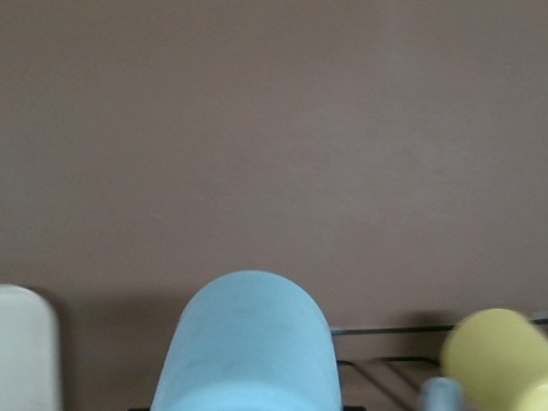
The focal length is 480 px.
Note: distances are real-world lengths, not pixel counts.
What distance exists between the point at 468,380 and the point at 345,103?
0.25 m

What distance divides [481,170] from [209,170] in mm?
251

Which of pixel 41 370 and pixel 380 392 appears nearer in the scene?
pixel 41 370

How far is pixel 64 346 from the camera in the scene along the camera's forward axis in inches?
15.91

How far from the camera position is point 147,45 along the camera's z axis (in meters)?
0.42

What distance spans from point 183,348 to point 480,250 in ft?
1.20

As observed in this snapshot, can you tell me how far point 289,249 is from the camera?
0.43 meters

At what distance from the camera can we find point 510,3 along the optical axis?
460 millimetres

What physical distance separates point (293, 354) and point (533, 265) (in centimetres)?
38.7

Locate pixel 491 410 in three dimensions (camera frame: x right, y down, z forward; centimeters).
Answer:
(14.2, 13.4, 30.3)

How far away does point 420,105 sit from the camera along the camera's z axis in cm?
44.7

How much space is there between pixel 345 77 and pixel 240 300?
0.31 metres

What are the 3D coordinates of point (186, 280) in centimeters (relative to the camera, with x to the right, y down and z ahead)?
(-7.6, 6.6, 41.8)

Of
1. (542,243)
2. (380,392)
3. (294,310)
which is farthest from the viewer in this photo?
(542,243)

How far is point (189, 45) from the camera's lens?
427 mm

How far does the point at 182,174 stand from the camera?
42.2cm

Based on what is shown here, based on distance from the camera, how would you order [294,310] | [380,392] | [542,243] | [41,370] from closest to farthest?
[294,310], [41,370], [380,392], [542,243]

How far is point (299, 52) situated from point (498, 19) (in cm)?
19.1

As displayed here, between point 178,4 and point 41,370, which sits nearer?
point 41,370

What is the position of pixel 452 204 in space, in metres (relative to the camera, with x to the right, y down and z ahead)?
(0.166, 0.000, 0.447)

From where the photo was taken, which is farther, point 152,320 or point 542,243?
point 542,243

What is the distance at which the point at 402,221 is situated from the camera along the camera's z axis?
1.448 feet

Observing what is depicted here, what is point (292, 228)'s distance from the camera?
0.43 meters
